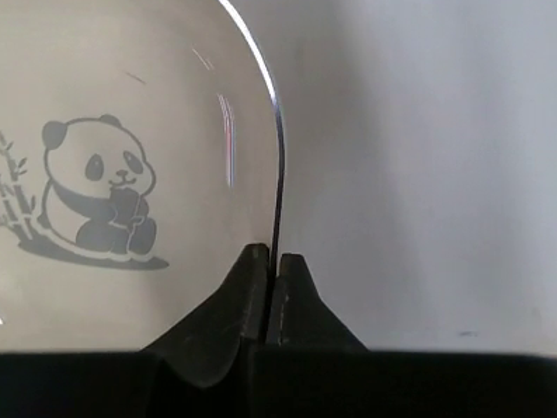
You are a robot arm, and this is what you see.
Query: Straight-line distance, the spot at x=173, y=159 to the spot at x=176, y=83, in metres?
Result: 0.023 m
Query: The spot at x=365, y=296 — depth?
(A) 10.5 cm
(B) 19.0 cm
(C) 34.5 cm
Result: B
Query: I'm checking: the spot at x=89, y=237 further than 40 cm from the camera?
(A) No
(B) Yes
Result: A
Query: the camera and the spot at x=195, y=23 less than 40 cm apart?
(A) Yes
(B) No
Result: A
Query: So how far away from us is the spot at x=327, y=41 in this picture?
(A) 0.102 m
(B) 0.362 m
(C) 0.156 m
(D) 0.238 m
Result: C
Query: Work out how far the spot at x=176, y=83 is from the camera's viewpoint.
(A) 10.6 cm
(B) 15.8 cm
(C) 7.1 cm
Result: B
